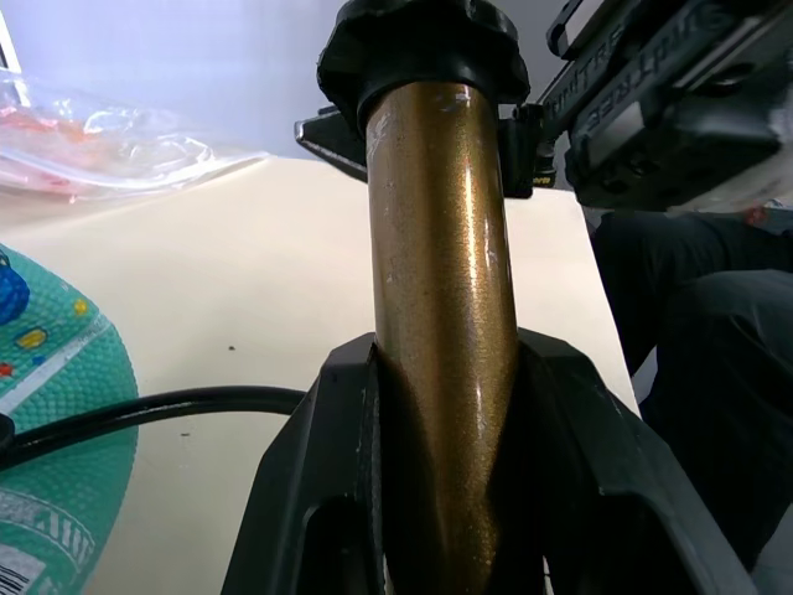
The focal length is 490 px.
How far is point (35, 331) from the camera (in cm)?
12.6
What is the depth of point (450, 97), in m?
0.083
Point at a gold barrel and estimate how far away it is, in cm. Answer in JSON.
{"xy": [444, 303], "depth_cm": 7.6}
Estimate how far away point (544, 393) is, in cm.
6.9
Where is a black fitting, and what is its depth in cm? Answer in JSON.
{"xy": [389, 44], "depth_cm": 8.2}
